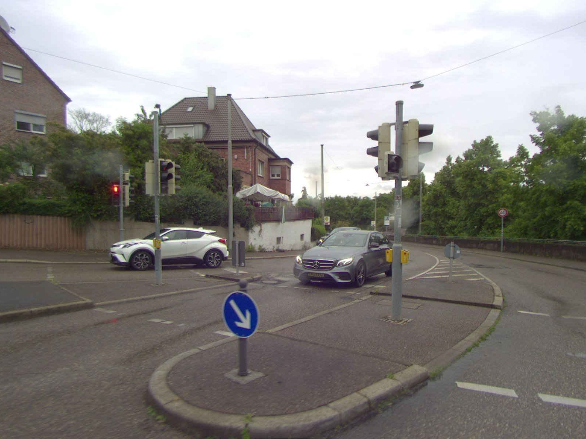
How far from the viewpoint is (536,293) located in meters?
8.72

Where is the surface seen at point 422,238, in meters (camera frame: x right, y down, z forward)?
(15.66, 2.24, 43.83)

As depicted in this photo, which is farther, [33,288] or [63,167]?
[63,167]

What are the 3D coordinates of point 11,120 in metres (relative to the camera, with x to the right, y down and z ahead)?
(-18.76, -6.31, 23.98)

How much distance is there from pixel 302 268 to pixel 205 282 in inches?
117

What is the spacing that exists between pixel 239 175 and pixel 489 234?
20.4 meters

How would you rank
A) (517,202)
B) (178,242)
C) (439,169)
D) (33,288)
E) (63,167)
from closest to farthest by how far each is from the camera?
(33,288)
(178,242)
(63,167)
(517,202)
(439,169)

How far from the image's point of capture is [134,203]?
1835 cm

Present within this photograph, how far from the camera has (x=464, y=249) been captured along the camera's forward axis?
28.0m

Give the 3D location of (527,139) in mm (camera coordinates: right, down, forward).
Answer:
(16011, -5214, 24724)

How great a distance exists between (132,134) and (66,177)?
12.6ft

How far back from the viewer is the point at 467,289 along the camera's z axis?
850 centimetres

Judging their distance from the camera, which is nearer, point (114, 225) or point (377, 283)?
point (377, 283)

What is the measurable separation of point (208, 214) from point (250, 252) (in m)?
3.77

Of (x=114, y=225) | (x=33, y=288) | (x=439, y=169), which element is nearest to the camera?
(x=33, y=288)

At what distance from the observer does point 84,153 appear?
55.6 ft

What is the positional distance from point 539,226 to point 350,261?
74.5 feet

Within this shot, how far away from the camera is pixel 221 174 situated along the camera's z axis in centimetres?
2518

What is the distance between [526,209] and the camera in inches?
975

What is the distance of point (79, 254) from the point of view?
1697 centimetres

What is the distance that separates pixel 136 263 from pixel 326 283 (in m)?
7.05

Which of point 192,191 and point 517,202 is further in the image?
point 517,202

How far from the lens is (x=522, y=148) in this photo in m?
24.0
